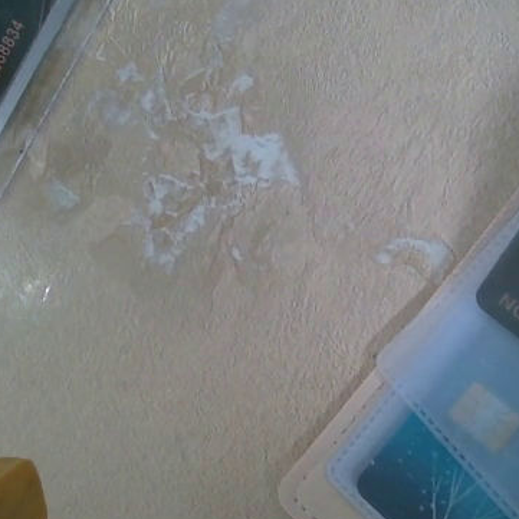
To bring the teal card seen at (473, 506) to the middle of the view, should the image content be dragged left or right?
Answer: left
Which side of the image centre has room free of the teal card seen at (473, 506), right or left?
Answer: left
